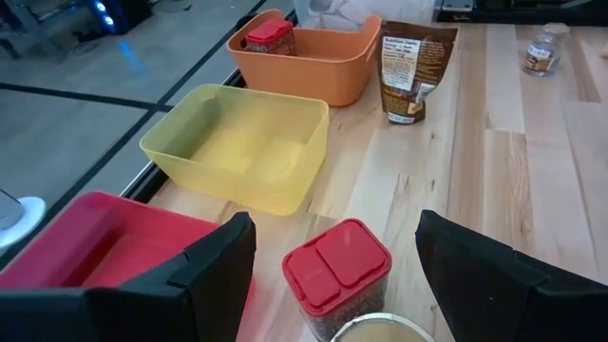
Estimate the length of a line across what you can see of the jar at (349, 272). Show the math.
Physical span ≈ 6.8 cm
Edge pixels: (298, 302), (387, 251)
Span in pixels = √((387 − 298)² + (302 − 251)²) = 103 px
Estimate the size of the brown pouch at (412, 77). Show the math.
Physical span ≈ 11.9 cm
Edge pixels: (407, 123), (419, 25)
Span in pixels = √((419 − 407)² + (123 − 25)²) = 99 px
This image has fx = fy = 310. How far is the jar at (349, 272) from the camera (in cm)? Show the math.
Distance = focal length × physical span / span in pixels = 310 × 6.8 / 103 = 20.5 cm
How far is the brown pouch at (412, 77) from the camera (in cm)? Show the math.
Distance = focal length × physical span / span in pixels = 310 × 11.9 / 99 = 37.3 cm
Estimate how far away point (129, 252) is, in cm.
32.4
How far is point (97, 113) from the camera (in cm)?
214.0
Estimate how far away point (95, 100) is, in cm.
226.5
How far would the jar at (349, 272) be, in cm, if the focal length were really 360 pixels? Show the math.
Distance = focal length × physical span / span in pixels = 360 × 6.8 / 103 = 23.8 cm
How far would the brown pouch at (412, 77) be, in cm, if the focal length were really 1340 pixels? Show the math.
Distance = focal length × physical span / span in pixels = 1340 × 11.9 / 99 = 161.1 cm
